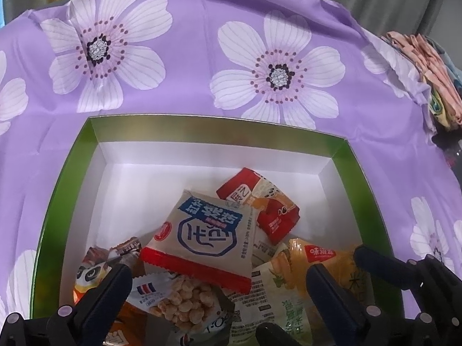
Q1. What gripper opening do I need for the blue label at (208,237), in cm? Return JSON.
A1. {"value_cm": 4.0}

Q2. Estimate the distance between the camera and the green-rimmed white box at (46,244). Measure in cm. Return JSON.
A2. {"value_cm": 10.8}

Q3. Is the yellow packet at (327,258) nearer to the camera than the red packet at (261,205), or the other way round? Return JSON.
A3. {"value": "yellow packet"}

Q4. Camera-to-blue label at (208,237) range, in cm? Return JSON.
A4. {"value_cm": 14.7}

